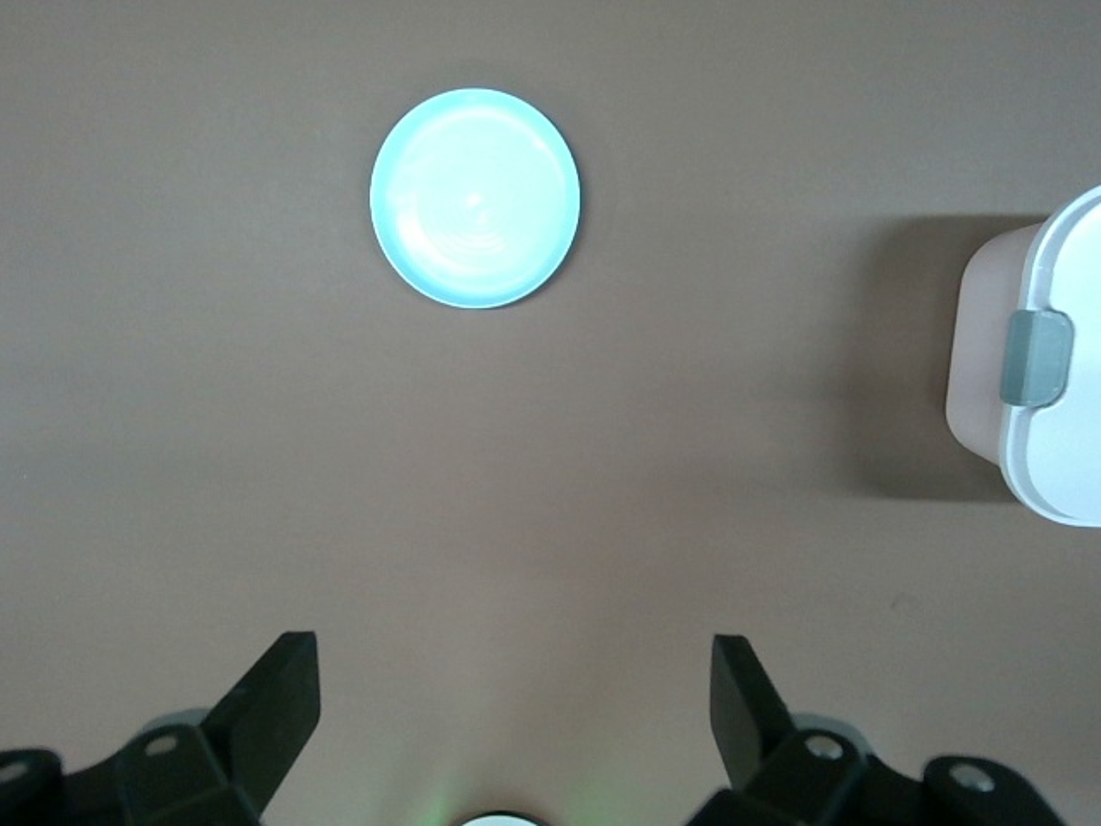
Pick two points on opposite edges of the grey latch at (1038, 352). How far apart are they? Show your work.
True size ≈ 6.7 cm
Opposite edges: (1030, 409), (1044, 310)
Size in pixels = √((1044 − 1030)² + (409 − 310)²) = 100 px
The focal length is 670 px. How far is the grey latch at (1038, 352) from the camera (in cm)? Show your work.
Depth = focal length × true size / size in pixels = 670 × 6.7 / 100 = 44.9 cm
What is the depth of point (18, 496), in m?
0.675
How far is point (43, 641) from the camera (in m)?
0.704
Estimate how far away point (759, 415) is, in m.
0.619
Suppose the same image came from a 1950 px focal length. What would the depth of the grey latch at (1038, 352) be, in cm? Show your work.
Depth = focal length × true size / size in pixels = 1950 × 6.7 / 100 = 130.7 cm
